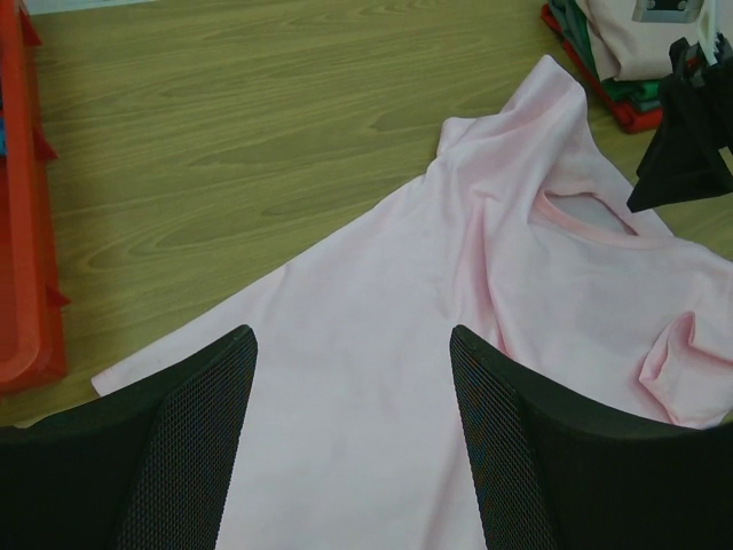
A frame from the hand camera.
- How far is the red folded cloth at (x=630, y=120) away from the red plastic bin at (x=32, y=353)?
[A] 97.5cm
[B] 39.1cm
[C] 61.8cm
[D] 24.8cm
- C
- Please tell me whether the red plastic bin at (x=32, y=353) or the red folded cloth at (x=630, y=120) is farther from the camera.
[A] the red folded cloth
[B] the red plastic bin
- A
